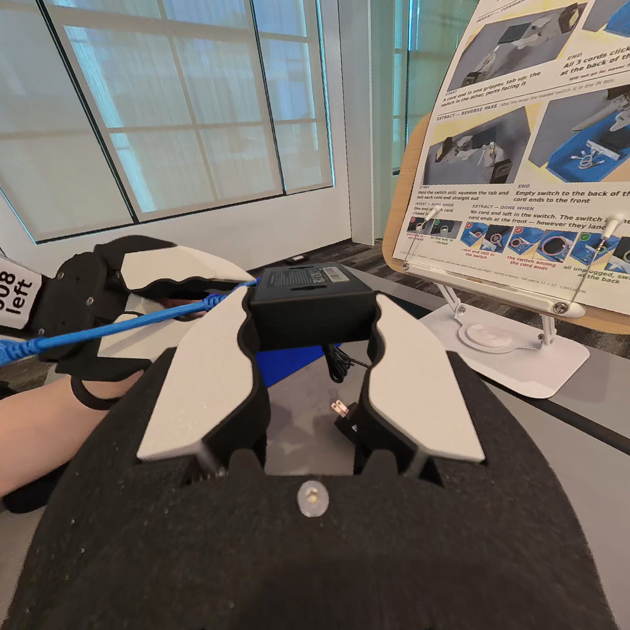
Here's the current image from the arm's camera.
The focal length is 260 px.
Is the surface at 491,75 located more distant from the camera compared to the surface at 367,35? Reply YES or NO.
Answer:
NO
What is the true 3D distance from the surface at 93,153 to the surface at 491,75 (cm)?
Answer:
It comes to 283 cm.
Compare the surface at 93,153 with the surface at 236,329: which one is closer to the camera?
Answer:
The surface at 236,329 is closest.
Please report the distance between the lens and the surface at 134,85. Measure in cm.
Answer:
The depth is 211 cm.
